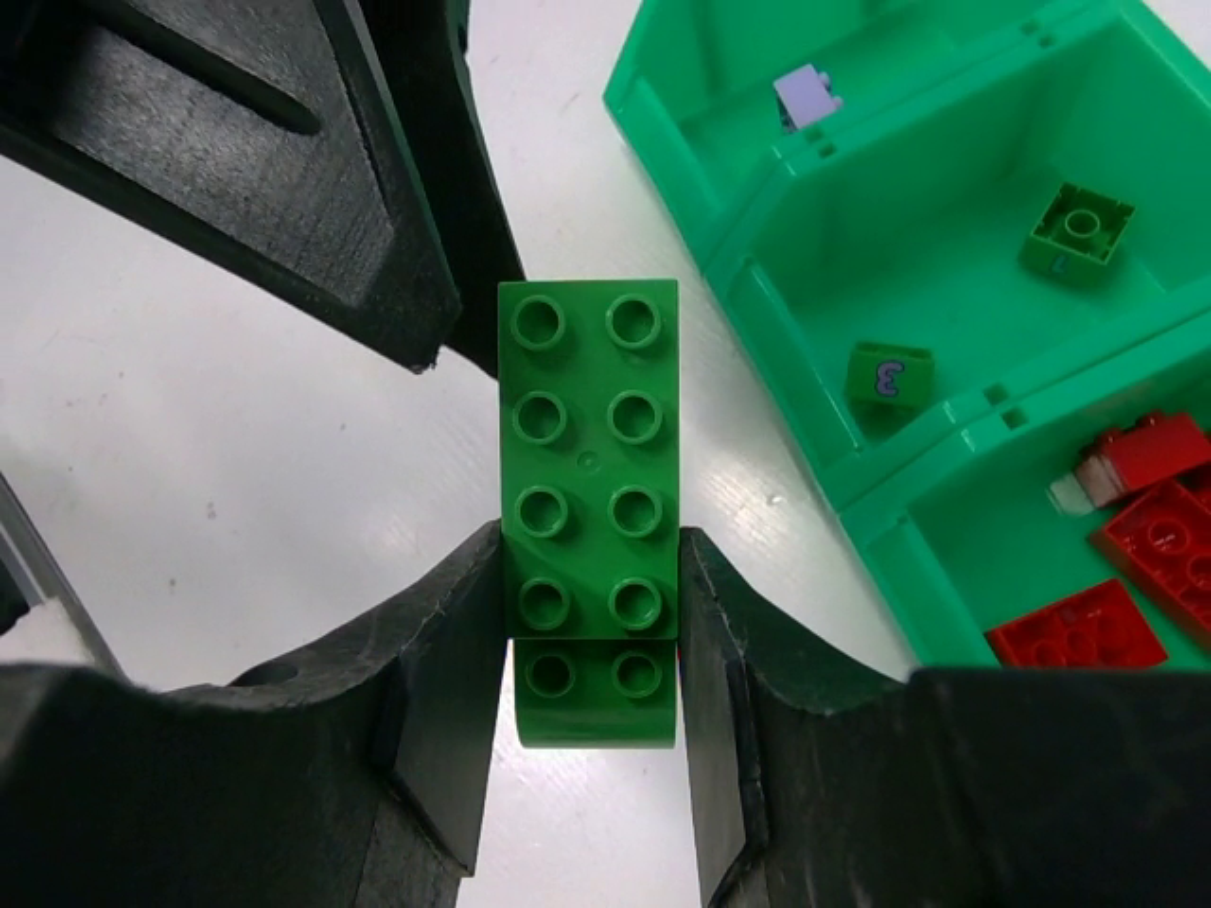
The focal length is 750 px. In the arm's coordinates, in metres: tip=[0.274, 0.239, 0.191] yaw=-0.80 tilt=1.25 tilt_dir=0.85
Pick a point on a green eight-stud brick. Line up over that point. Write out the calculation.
Green eight-stud brick: at (589, 483)
Where the gripper would land: (593, 542)
Gap right in the image ~ 0.004 m
Gap up in the image ~ 0.006 m
Image right, in the arm's axes = (cos(yaw), sin(yaw)) = (cos(-0.80), sin(-0.80)) = (0.697, -0.717)
Image up, in the arm's axes = (-sin(yaw), cos(yaw)) = (0.717, 0.697)
Move = gap right * image right + gap up * image up = 0.004 * (0.697, -0.717) + 0.006 * (0.717, 0.697) = (0.007, 0.001) m
Goal = tip + move = (0.274, 0.239) + (0.007, 0.001) = (0.281, 0.240) m
Distance to move = sqrt(0.007**2 + 0.001**2) = 0.007 m
Lined up before the move (within 0.02 m)? 0.007 < 0.02, so yes
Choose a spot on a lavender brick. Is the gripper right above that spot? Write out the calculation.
Lavender brick: at (808, 91)
Where the gripper would land: (593, 542)
Gap right in the image ~ 0.060 m
Gap up in the image ~ 0.237 m
Image right, in the arm's axes = (cos(yaw), sin(yaw)) = (cos(-0.80), sin(-0.80)) = (0.697, -0.717)
Image up, in the arm's axes = (-sin(yaw), cos(yaw)) = (0.717, 0.697)
Move = gap right * image right + gap up * image up = 0.060 * (0.697, -0.717) + 0.237 * (0.717, 0.697) = (0.212, 0.122) m
Goal = tip + move = (0.274, 0.239) + (0.212, 0.122) = (0.486, 0.361) m
Distance to move = sqrt(0.212**2 + 0.122**2) = 0.245 m
Lined up (within 0.02 m)? 0.245 >= 0.02, so no
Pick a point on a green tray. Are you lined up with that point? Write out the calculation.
Green tray: at (795, 227)
Where the gripper would land: (593, 542)
Gap right in the image ~ 0.049 m
Gap up in the image ~ 0.155 m
Image right, in the arm's axes = (cos(yaw), sin(yaw)) = (cos(-0.80), sin(-0.80)) = (0.697, -0.717)
Image up, in the arm's axes = (-sin(yaw), cos(yaw)) = (0.717, 0.697)
Move = gap right * image right + gap up * image up = 0.049 * (0.697, -0.717) + 0.155 * (0.717, 0.697) = (0.145, 0.073) m
Goal = tip + move = (0.274, 0.239) + (0.145, 0.073) = (0.419, 0.312) m
Distance to move = sqrt(0.145**2 + 0.073**2) = 0.162 m
Lined up (within 0.02 m)? 0.162 >= 0.02, so no
